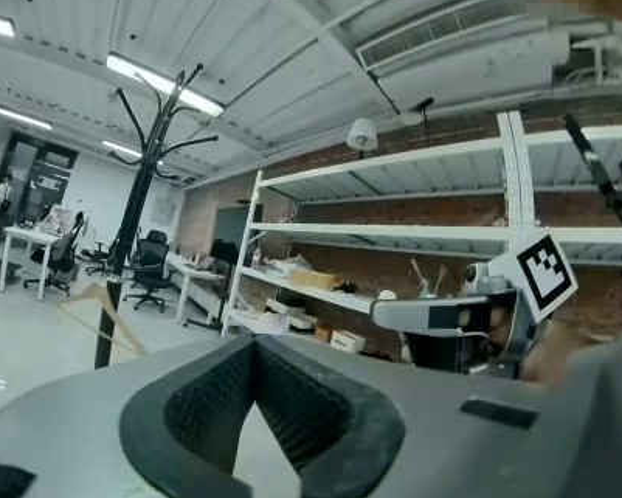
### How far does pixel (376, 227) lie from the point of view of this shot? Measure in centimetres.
136.7 cm.

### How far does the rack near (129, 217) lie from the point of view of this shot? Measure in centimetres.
55.4 cm.

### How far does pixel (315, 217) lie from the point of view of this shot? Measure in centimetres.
249.8 cm.

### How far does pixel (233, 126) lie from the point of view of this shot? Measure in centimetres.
286.7 cm.

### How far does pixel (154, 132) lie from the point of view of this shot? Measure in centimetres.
56.9 cm.

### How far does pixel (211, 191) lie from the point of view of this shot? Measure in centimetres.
445.5 cm.

